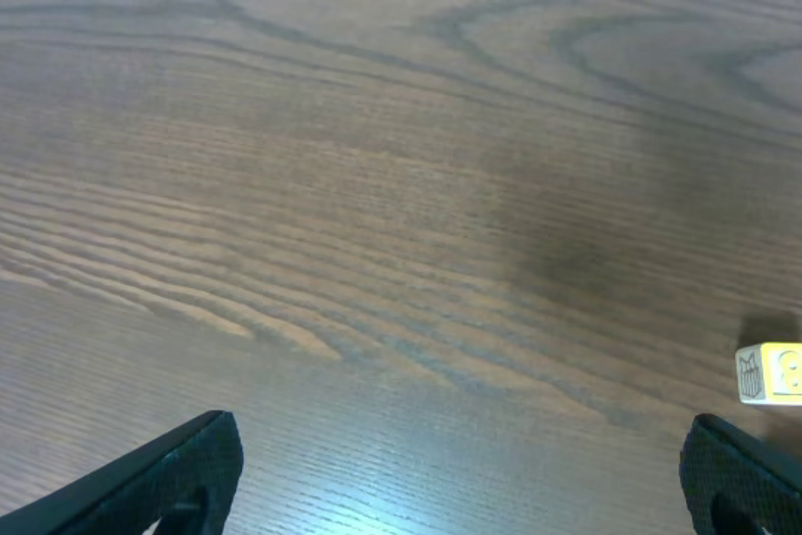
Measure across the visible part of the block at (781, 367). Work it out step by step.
Actual size ≈ 3.0 cm
Opposite edges: (781, 344), (781, 404)
Size in pixels = 404 - 344 = 60 px
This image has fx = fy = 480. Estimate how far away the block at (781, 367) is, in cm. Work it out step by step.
Distance = focal length × actual size / size in pixels = 480 × 3.0 / 60 = 24.0 cm
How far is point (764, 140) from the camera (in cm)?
30.8
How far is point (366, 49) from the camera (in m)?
0.360
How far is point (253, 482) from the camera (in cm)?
28.2
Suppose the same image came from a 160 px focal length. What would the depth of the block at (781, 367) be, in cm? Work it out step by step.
Distance = focal length × actual size / size in pixels = 160 × 3.0 / 60 = 8.0 cm
